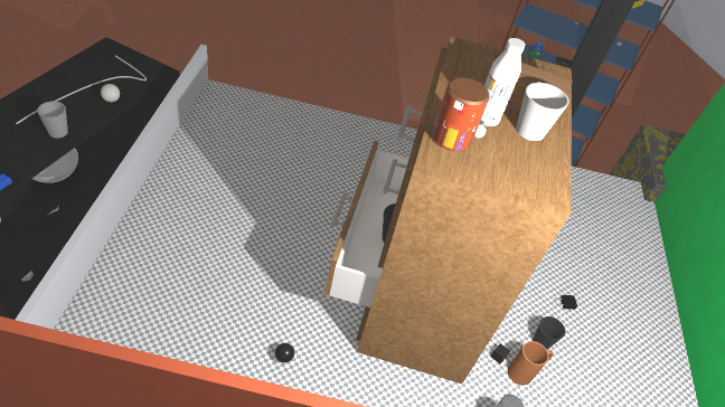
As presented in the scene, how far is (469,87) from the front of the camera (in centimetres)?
101.7

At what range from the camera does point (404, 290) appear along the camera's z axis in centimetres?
125.1

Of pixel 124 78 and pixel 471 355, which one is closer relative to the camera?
pixel 471 355

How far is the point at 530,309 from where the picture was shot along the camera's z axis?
165.4 centimetres

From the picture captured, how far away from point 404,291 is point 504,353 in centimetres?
41.8

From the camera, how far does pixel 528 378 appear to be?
1.457 m

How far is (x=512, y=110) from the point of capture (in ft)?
3.883

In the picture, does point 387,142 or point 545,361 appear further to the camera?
point 387,142

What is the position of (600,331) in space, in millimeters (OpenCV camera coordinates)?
(659, 355, 1639)

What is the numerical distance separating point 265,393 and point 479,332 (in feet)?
1.986

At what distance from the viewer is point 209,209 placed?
171.5cm

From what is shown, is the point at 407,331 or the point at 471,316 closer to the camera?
the point at 471,316

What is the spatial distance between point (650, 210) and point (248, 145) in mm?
1360

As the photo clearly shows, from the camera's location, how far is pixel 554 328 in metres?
1.560

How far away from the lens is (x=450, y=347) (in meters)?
1.359

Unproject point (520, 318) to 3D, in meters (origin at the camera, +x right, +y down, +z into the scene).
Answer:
(0.437, 0.316, 1.627)

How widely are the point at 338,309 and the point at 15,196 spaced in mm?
1057
